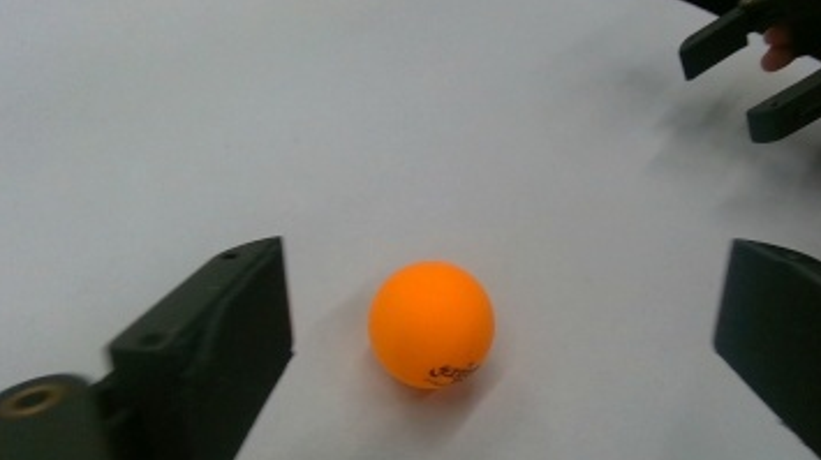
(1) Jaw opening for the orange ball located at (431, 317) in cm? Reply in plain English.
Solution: My estimate is 3.8 centimeters.
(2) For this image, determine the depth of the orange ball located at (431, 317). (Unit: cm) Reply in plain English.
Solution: 14.6 centimeters, roughly.
